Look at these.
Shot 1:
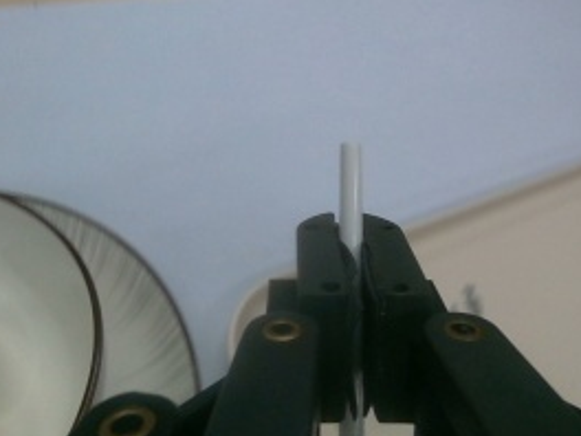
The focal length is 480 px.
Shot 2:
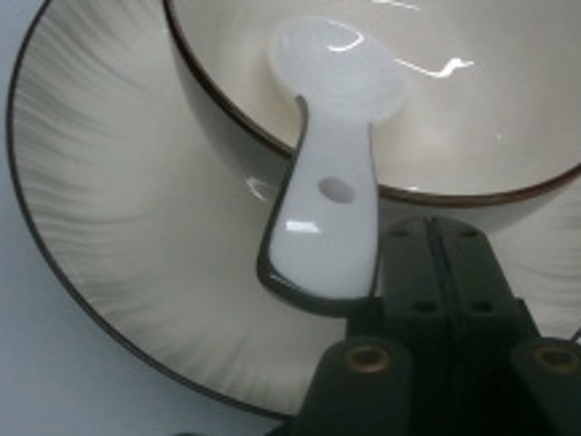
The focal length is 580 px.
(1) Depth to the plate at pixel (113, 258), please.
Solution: approx. 161 mm
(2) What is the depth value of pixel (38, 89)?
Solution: approx. 167 mm
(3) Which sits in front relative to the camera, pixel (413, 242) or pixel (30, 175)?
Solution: pixel (413, 242)
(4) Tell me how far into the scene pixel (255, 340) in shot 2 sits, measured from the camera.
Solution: approx. 159 mm
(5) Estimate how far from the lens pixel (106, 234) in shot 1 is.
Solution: approx. 189 mm
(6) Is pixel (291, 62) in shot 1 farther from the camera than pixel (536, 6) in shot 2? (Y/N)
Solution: Y
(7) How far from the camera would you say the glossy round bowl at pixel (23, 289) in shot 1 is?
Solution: approx. 158 mm
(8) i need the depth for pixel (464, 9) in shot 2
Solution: approx. 180 mm
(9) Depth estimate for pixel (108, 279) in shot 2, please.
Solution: approx. 154 mm
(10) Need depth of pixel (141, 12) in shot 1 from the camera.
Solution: approx. 320 mm
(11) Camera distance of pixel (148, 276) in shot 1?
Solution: approx. 182 mm
